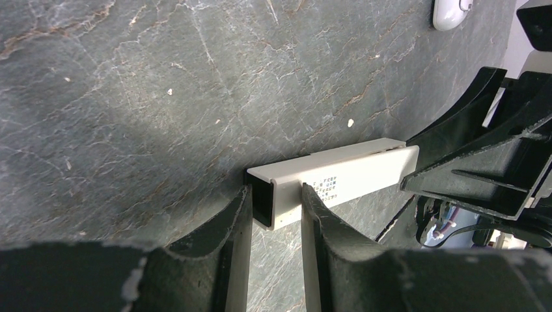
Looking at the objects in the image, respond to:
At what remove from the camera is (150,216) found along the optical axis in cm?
12.2

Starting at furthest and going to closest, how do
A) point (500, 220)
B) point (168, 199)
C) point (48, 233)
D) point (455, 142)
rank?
point (500, 220), point (455, 142), point (168, 199), point (48, 233)

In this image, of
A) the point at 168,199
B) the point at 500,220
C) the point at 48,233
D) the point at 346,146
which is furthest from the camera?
the point at 500,220

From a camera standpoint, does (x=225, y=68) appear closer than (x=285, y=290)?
Yes

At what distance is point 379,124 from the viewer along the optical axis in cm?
24.1

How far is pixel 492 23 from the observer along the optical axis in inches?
15.48

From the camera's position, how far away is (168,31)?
10.8 cm

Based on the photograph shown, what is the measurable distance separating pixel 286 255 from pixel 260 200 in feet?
0.235

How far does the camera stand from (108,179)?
10.6 centimetres

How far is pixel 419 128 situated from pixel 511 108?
0.091 meters

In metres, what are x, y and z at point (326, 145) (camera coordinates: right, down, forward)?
(0.032, -0.008, 0.196)

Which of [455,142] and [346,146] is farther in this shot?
[455,142]

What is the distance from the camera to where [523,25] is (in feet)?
0.716

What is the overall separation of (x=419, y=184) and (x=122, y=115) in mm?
199

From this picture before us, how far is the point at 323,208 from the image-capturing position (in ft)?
0.353

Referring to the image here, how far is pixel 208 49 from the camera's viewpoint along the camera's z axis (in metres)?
0.120

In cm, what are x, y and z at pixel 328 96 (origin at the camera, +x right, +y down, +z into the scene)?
(3.1, -3.9, 18.4)

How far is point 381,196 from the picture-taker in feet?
0.922

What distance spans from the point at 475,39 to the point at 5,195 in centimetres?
46.6

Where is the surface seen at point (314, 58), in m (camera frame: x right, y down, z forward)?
(0.020, -0.058, 0.166)

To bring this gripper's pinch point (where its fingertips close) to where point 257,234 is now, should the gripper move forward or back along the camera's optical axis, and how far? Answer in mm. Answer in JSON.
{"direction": "forward", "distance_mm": 23}

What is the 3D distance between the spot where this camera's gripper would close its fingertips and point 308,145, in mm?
47

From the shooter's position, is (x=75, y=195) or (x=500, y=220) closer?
(x=75, y=195)

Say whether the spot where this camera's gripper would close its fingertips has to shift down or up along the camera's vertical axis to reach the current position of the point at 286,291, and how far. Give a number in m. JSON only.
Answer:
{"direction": "down", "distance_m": 0.082}

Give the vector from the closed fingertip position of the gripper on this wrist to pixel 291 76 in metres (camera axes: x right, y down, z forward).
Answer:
(0.009, -0.064, 0.008)

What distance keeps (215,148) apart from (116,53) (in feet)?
0.184

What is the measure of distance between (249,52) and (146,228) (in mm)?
93
